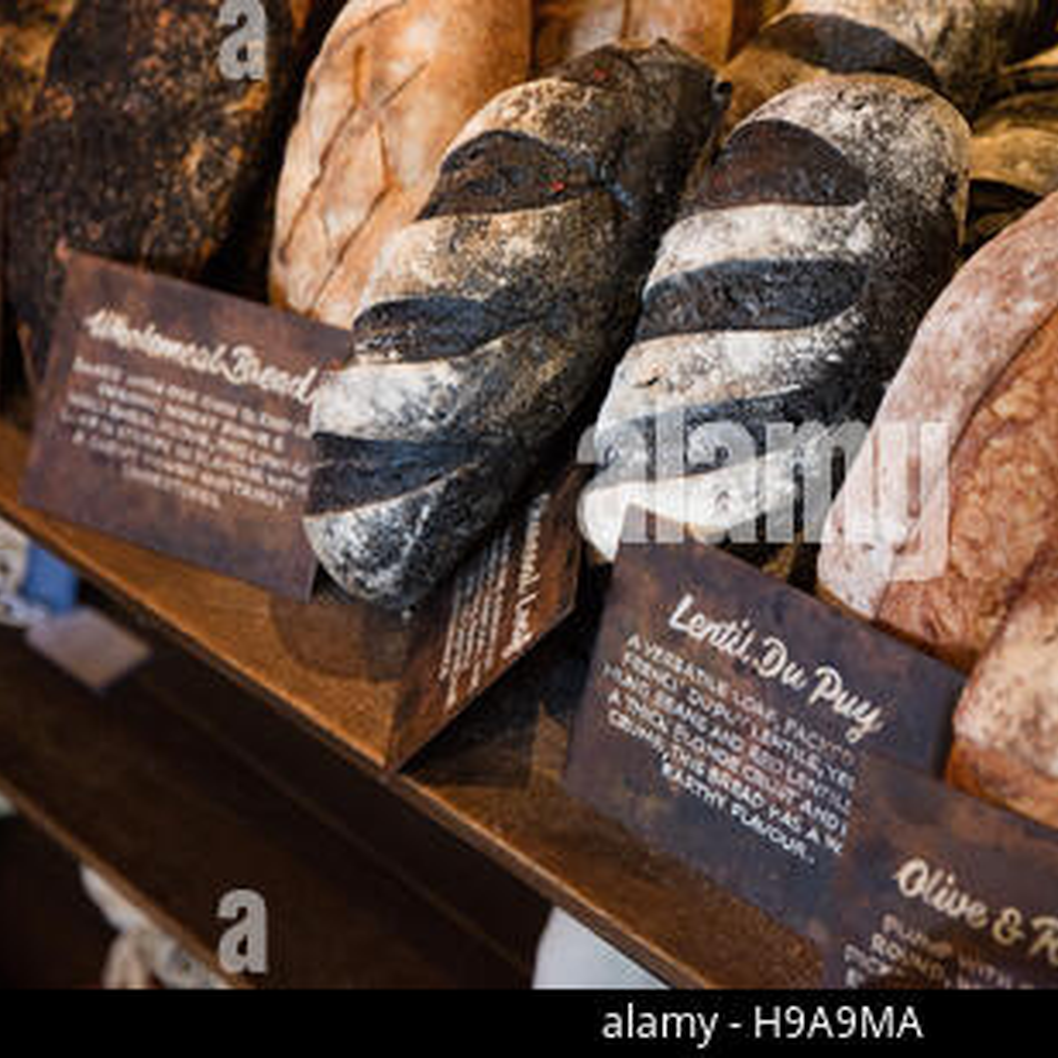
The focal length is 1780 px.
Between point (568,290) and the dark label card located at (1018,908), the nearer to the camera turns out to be the dark label card located at (1018,908).
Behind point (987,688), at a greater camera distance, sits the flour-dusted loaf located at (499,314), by 14.9 centimetres.
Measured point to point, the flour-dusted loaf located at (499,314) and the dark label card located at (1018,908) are 34.5 centimetres apart.
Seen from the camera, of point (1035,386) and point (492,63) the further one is point (492,63).
